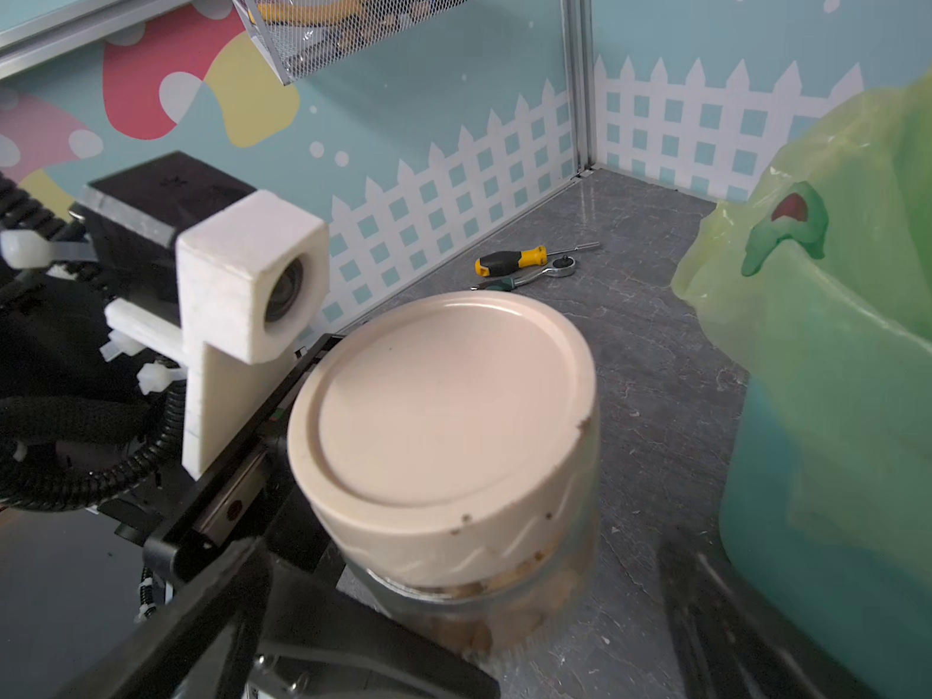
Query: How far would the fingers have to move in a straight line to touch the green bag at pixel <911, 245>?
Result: Distance from the claw tips to the green bag at pixel <911, 245> is estimated at 22.3 centimeters.
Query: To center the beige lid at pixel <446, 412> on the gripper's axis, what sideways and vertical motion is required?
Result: To face the beige lid at pixel <446, 412> head-on, the hand should translate 0.3 centimeters to the left and 2.8 centimeters up.
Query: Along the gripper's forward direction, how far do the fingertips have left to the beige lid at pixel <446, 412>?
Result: Depth-wise, along the approach, the beige lid at pixel <446, 412> lies in front of the fingers by 2.1 centimeters.
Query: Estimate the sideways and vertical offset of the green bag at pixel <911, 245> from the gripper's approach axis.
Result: The sideways and vertical offset from the gripper's axis to the green bag at pixel <911, 245> is 19.1 centimeters to the right and 4.8 centimeters up.
